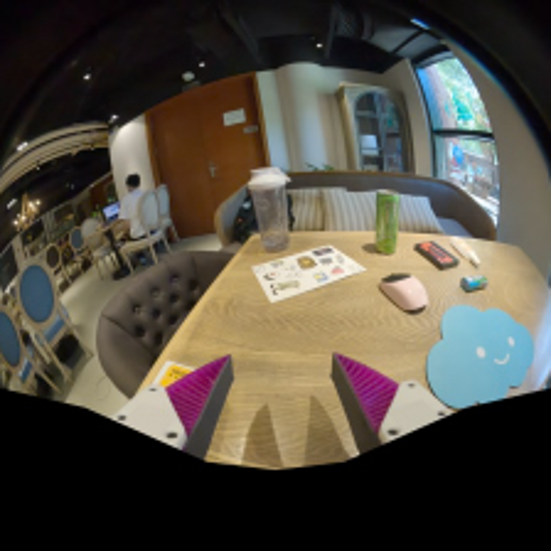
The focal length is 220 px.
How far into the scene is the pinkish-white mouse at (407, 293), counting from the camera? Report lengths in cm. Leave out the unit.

31.3

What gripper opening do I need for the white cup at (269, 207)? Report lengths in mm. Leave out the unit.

79

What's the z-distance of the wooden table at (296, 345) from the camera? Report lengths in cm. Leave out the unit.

29.3

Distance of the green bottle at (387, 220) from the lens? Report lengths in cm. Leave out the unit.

43.8

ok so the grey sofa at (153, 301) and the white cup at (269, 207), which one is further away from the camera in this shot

grey sofa

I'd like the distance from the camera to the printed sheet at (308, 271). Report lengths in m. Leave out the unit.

0.460

